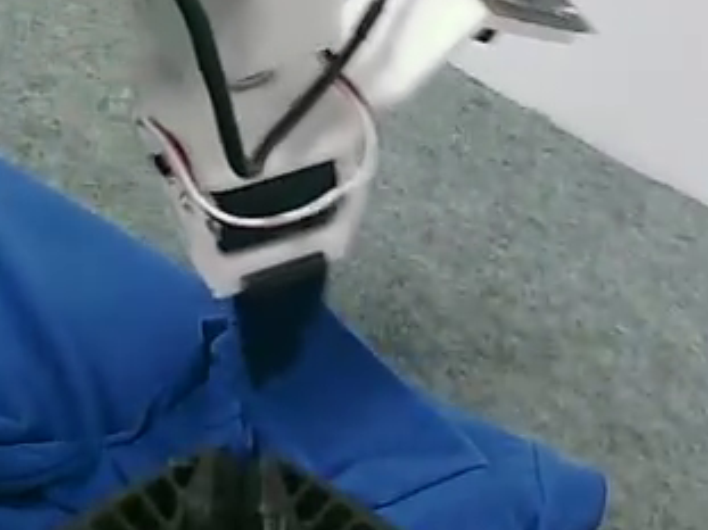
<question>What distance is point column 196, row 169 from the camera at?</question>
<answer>23.8 cm</answer>
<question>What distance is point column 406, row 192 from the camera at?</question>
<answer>50.1 cm</answer>
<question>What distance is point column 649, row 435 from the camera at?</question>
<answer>44.5 cm</answer>
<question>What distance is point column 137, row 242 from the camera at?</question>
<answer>40.0 cm</answer>
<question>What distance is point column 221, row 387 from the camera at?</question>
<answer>37.2 cm</answer>
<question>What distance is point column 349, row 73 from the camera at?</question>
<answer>25.6 cm</answer>
